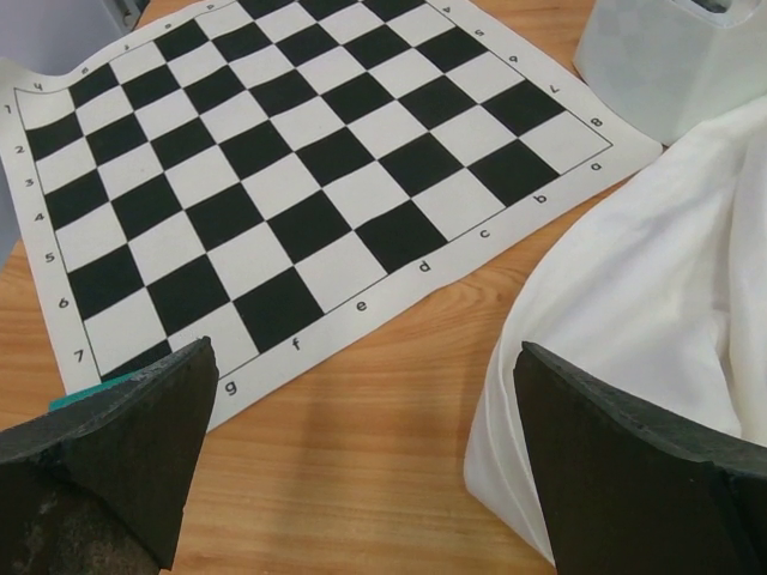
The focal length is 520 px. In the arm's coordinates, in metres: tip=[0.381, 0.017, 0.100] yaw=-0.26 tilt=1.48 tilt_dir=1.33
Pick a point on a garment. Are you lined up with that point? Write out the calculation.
Garment: at (695, 294)
Spot straight below the gripper: (399, 444)
Error right in the image ~ 0.131 m
Error up in the image ~ 0.053 m
Image right, in the arm's axes = (cos(yaw), sin(yaw)) = (cos(-0.26), sin(-0.26)) = (0.966, -0.257)
Image up, in the arm's axes = (-sin(yaw), cos(yaw)) = (0.257, 0.966)
Move = error right * image right + error up * image up = 0.131 * (0.966, -0.257) + 0.053 * (0.257, 0.966) = (0.140, 0.018) m
Target = tip + move = (0.381, 0.017) + (0.140, 0.018) = (0.521, 0.035) m
Length of the move = sqrt(0.140**2 + 0.018**2) = 0.141 m
Lined up (within 0.02 m)? 0.141 >= 0.02, so no
